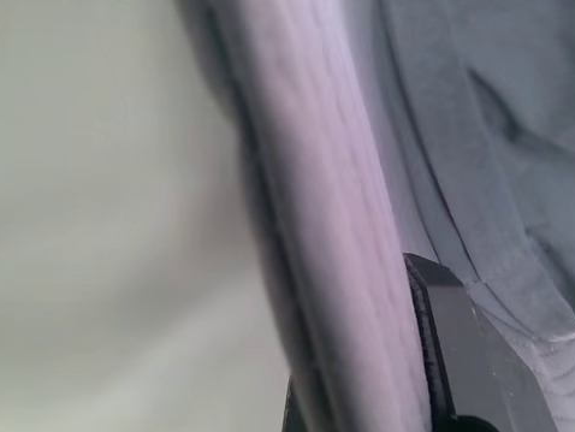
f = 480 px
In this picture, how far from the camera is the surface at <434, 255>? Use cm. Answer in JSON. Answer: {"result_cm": 10.8}
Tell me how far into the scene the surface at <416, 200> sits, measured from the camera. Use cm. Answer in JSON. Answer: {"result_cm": 10.7}
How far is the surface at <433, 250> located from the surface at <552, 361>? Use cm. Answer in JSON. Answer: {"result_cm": 4.7}
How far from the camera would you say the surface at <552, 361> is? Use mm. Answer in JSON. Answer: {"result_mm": 118}
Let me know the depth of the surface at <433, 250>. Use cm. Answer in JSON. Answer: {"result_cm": 10.8}
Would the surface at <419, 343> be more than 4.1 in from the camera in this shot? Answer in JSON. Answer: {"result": false}
